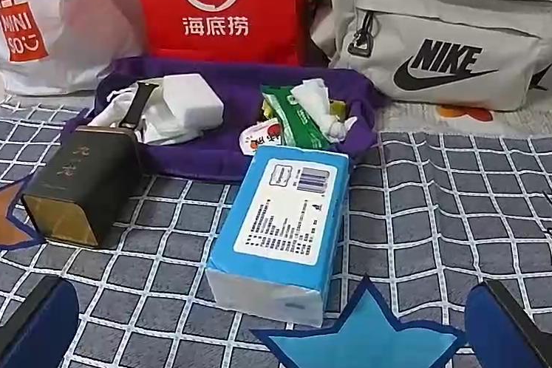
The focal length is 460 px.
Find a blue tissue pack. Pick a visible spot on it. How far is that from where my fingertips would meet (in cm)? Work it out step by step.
Where the fingertips would meet: at (276, 276), depth ~ 12.9 cm
Blue tissue pack: at (269, 266), depth ~ 32.5 cm
Forward = object depth - fingertip depth = 32.5 - 12.9 = 19.6 cm
Right of the fingertips ~ -0.4 cm
Down from the fingertips ~ 4.8 cm
Distance = sqrt(forward**2 + right**2 + down**2) = sqrt(19.6**2 + (-0.4)**2 + 4.8**2) = 20.2 cm
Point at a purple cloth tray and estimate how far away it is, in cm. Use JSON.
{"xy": [211, 156], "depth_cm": 47.0}
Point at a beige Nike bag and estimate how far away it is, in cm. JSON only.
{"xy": [445, 35], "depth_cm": 54.8}
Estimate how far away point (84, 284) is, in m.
0.38
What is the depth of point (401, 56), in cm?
57.0
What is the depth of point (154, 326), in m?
0.35
